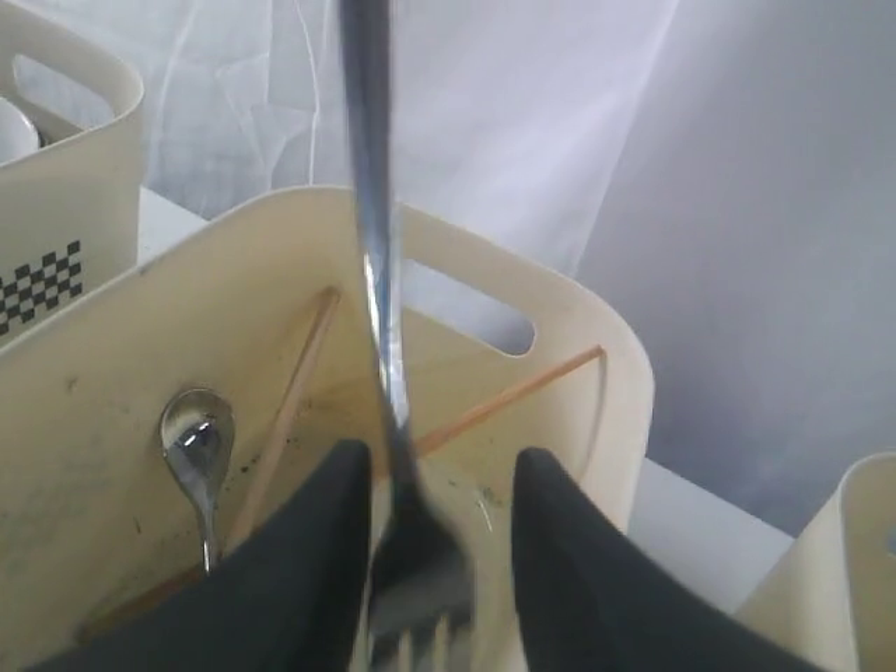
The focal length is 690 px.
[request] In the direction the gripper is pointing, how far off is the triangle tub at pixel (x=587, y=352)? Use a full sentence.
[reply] Along the tool axis, the triangle tub at pixel (x=587, y=352) sits beyond the tool tip by 6.6 inches.
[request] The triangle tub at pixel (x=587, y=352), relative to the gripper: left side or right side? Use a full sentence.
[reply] The side of the gripper that the triangle tub at pixel (x=587, y=352) is on is the right.
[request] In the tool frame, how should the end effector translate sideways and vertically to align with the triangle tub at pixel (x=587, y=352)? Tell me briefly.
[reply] It's 2.5 inches right and 1.9 inches down.
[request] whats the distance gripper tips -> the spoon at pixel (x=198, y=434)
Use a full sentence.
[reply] From the end effector fingertips to the spoon at pixel (x=198, y=434) it is 8.6 inches.
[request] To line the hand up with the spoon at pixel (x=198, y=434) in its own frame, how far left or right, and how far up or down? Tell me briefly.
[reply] The gripper should go 4.2 inches left and 3.4 inches down.
